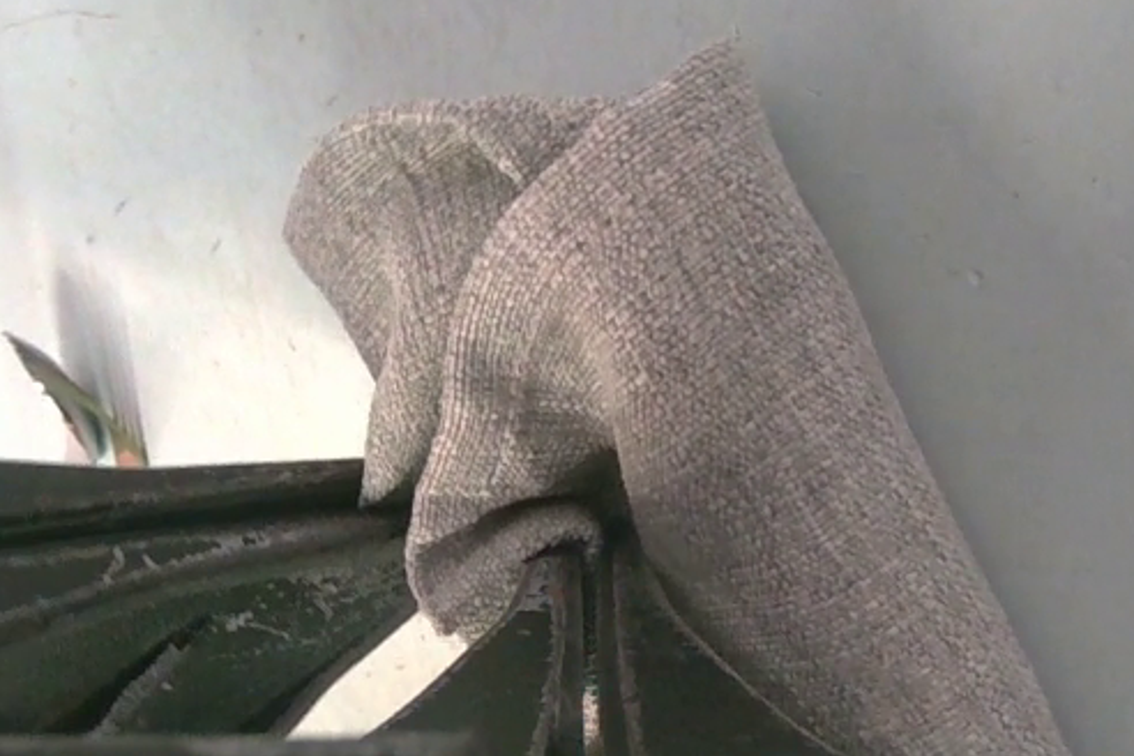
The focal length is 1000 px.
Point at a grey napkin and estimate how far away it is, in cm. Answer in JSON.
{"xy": [563, 254], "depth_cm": 10.2}
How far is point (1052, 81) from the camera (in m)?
0.096
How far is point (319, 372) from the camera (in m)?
0.221
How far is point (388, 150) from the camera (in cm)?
11.4
